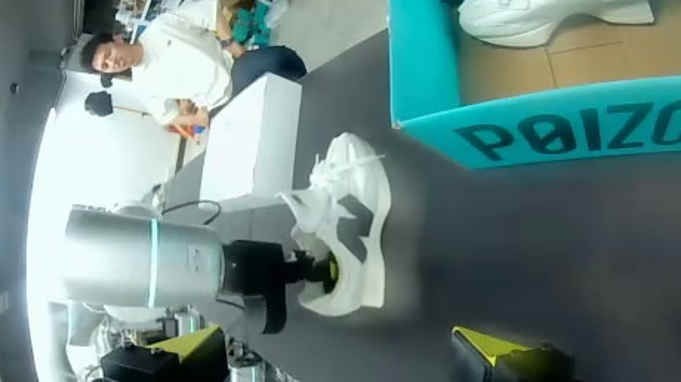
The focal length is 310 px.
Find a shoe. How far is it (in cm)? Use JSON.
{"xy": [344, 208], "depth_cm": 44.7}
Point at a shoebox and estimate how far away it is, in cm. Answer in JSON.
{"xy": [535, 116], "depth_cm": 20.8}
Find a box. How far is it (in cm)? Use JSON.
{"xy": [252, 138], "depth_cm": 64.9}
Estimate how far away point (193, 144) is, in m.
4.299
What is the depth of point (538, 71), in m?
0.303
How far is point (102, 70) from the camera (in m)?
0.954
